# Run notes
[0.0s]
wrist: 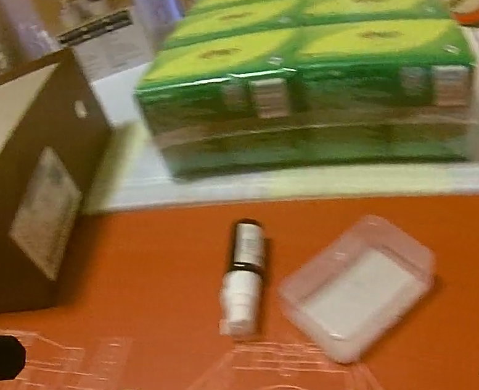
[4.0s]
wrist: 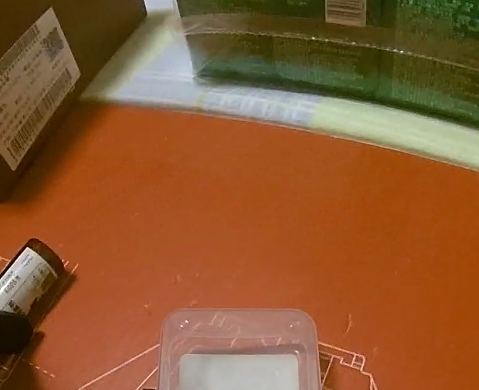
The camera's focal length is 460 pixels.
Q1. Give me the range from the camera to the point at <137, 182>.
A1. Roughly 26.7 cm.

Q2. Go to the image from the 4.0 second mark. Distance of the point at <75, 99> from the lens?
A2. Depth: 34.2 cm.

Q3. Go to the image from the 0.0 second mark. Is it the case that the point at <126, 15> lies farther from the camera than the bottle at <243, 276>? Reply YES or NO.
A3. YES

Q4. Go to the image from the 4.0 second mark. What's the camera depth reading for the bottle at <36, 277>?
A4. It's roughly 20.5 cm from the lens.

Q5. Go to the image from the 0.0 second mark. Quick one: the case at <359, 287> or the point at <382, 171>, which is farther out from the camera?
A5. The point at <382, 171> lies farther out.

